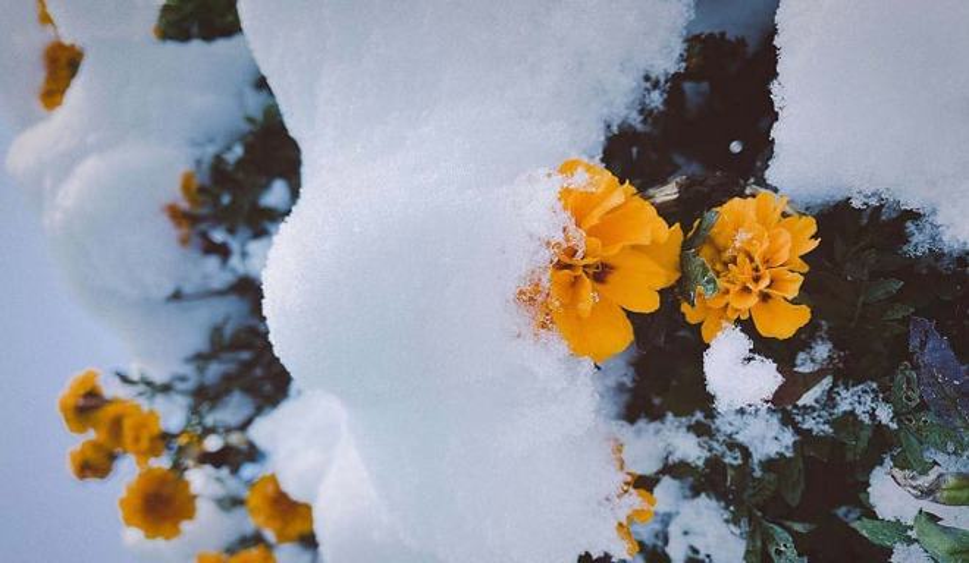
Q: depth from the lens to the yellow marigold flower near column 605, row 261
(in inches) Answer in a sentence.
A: I'd estimate 7.3 inches.
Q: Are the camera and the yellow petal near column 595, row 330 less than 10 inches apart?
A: Yes.
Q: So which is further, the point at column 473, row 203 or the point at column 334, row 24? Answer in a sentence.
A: The point at column 334, row 24, it's more distant.
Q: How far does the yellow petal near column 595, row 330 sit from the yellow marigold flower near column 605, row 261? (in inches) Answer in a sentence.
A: They're about 0.7 inches apart.
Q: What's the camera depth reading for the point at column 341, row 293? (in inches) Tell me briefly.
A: Looks like 8.2 inches.
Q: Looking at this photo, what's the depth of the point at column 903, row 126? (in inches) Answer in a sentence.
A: That's 8.1 inches.
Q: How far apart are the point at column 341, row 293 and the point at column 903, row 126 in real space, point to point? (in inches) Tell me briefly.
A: Best guess: 6.3 inches.
